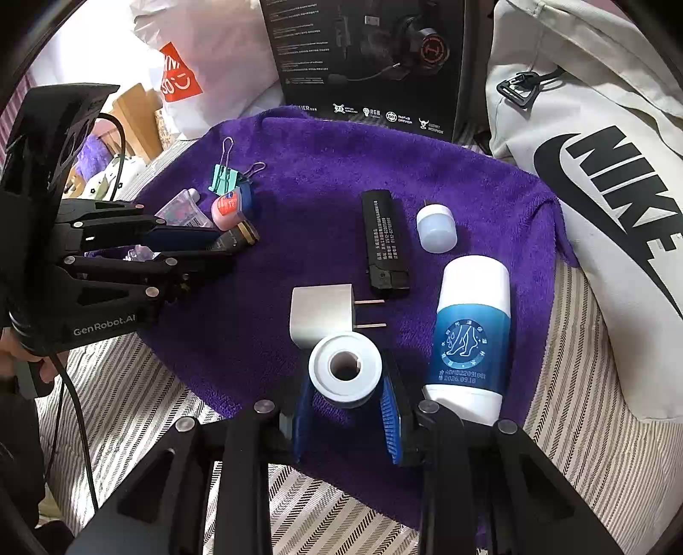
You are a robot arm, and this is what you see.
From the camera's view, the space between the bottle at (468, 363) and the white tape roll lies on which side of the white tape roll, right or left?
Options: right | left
right
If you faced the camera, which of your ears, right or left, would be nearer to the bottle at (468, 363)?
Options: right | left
left
